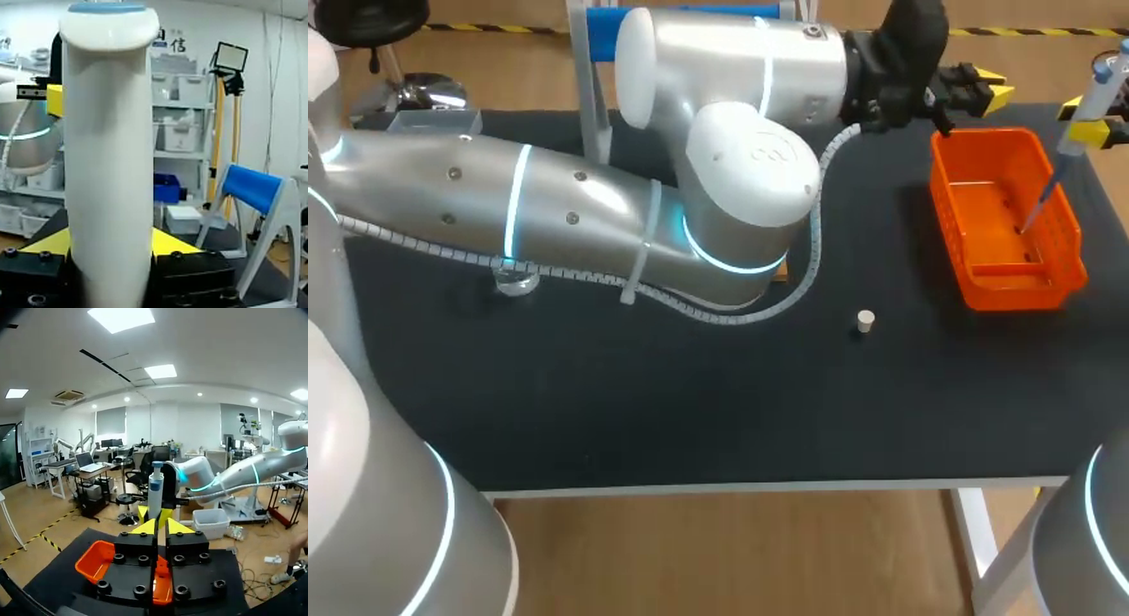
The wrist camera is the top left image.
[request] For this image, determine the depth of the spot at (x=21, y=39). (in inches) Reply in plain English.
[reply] In camera coordinates, the spot at (x=21, y=39) has a depth of 101.2 in.
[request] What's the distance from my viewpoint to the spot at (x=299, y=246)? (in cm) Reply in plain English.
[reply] Measured from the camera, the spot at (x=299, y=246) is 41.9 cm away.
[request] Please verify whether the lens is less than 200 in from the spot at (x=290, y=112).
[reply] yes
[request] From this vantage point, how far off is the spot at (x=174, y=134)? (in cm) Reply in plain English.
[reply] From where the picture was taken, the spot at (x=174, y=134) is about 215.5 cm away.
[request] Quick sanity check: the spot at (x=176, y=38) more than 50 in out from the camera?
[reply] yes
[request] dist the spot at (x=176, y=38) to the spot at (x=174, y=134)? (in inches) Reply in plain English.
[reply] A straight line from the spot at (x=176, y=38) to the spot at (x=174, y=134) would be 47.3 in long.
